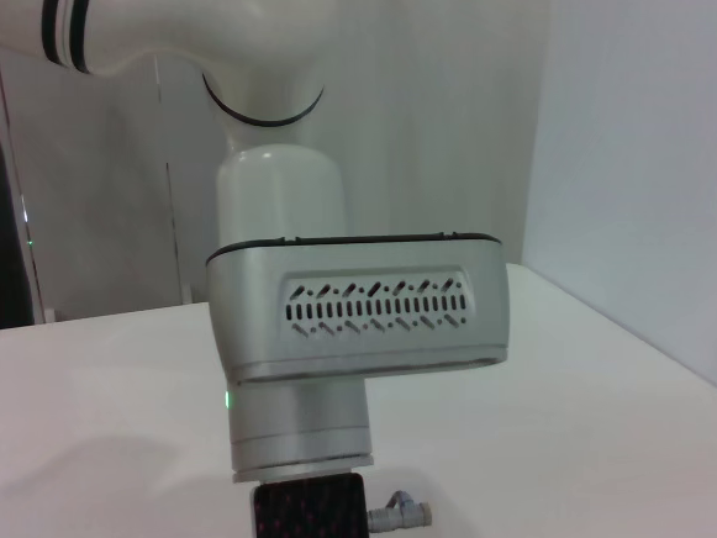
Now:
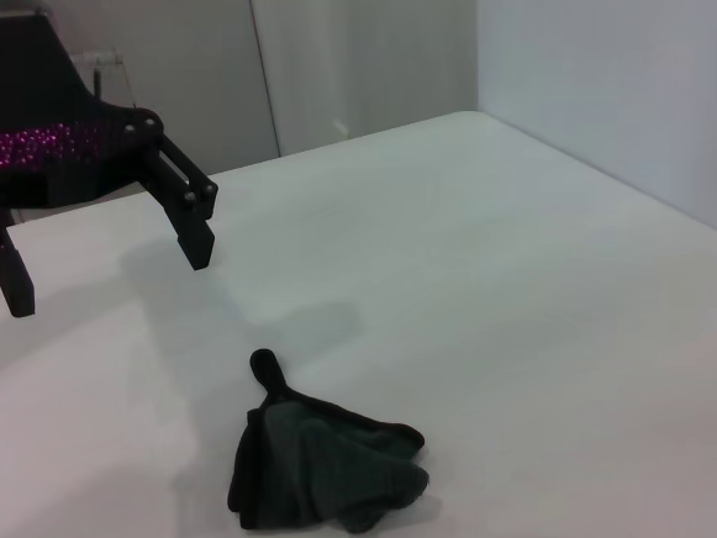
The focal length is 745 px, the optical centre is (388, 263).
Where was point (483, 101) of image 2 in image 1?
[527, 256]
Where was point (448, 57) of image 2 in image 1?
[488, 207]
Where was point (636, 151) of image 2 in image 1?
[684, 327]
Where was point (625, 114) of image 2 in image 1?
[675, 289]
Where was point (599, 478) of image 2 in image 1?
out of view
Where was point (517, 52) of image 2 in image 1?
[567, 215]
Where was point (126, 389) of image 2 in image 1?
[153, 513]
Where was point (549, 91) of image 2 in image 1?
[597, 257]
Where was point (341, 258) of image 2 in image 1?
[381, 398]
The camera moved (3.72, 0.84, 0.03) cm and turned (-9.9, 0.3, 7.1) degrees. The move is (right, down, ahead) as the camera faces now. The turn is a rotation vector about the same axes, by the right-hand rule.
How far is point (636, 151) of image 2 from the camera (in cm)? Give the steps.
In image 1: (684, 327)
Lens distortion: small
Without the rotation = (684, 327) rotated by (9.9, -0.3, -7.1) degrees = (678, 161)
Shift in x = 678 - 636 = 42 px
Pixels from centre = 678 - 388 = 290 px
Depth = (focal length × move right - pixels from centre × move ahead) / shift = (745 × 3.72 - 290 × 0.03) / 42 = (2771.4 - 8.7) / 42 = 2762.7 / 42 = 65.8 cm
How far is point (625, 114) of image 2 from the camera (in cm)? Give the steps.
In image 1: (675, 289)
Lens distortion: small
Without the rotation = (675, 289) rotated by (9.9, -0.3, -7.1) degrees = (667, 124)
Shift in x = 667 - 625 = 42 px
Pixels from centre = 667 - 388 = 279 px
Depth = (focal length × move right - pixels from centre × move ahead) / shift = (745 × 3.72 - 279 × 0.03) / 42 = (2771.4 - 8.37) / 42 = 2763.03 / 42 = 65.8 cm
